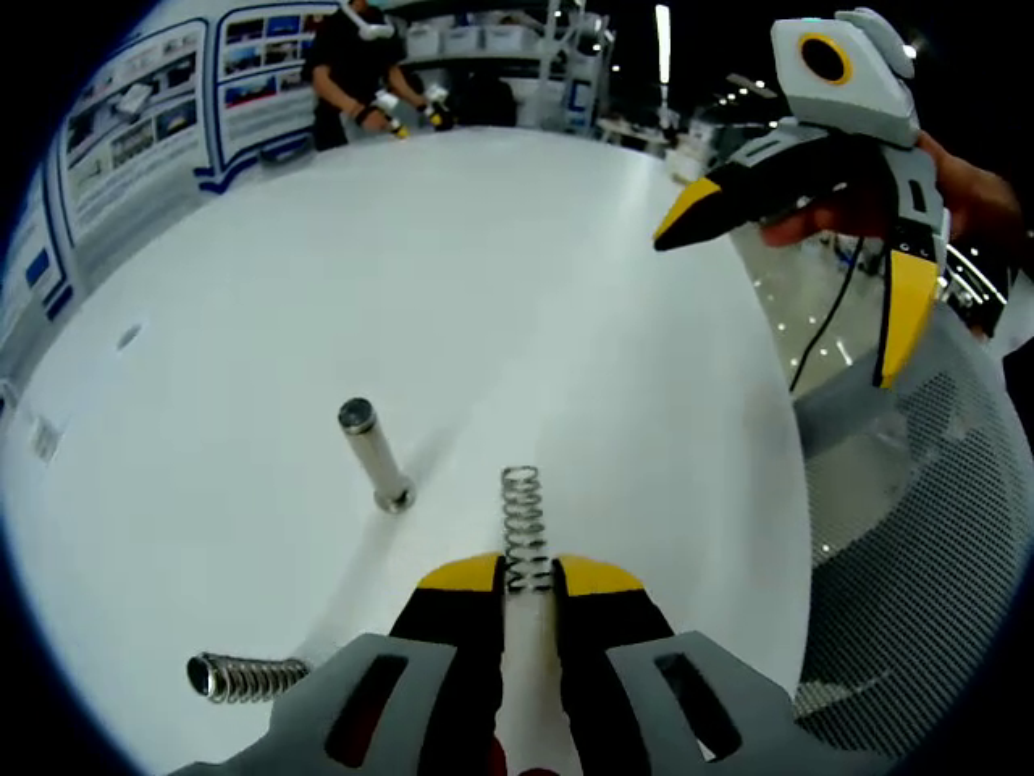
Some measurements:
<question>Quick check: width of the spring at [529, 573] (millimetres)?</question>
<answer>My estimate is 16 mm.</answer>
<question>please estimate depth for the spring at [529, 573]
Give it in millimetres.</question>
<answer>About 118 mm.</answer>
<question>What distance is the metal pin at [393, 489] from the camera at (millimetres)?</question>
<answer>122 mm from the camera.</answer>
